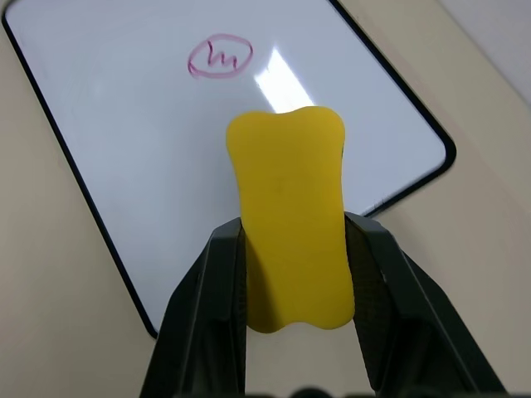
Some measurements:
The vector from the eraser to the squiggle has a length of 0.144 metres.
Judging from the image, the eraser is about 0.059 metres long.
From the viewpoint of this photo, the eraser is 0.091 metres away.
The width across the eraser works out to 0.028 metres.
